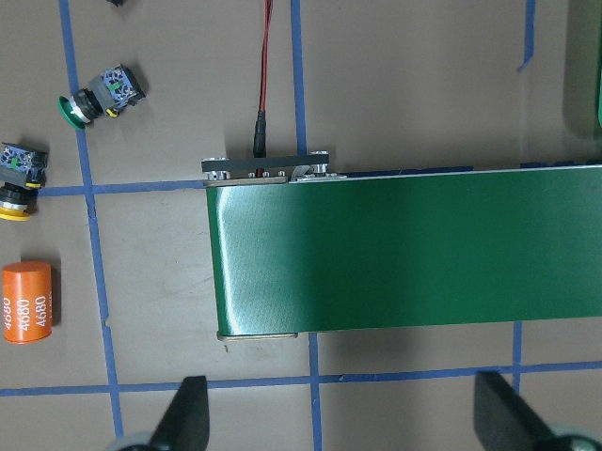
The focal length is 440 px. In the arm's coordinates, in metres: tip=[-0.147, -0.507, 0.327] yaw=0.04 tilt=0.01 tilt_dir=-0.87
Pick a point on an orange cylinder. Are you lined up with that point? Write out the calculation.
Orange cylinder: pixel (25, 279)
Going straight down, the gripper lands at: (316, 253)
Error right in the image ~ -0.308 m
Error up in the image ~ -0.029 m
Image right, in the arm's axes = (cos(yaw), sin(yaw)) = (cos(0.04), sin(0.04)) = (0.999, 0.040)
Image up, in the arm's axes = (-sin(yaw), cos(yaw)) = (-0.040, 0.999)
Move = error right * image right + error up * image up = -0.308 * (0.999, 0.040) + (-0.029) * (-0.040, 0.999) = (-0.307, -0.041) m
Goal = tip + move = (-0.147, -0.507) + (-0.307, -0.041) = (-0.454, -0.548) m
Distance to move = sqrt((-0.307)**2 + (-0.041)**2) = 0.310 m
Lined up (within 0.02 m)? 0.310 >= 0.02, so no
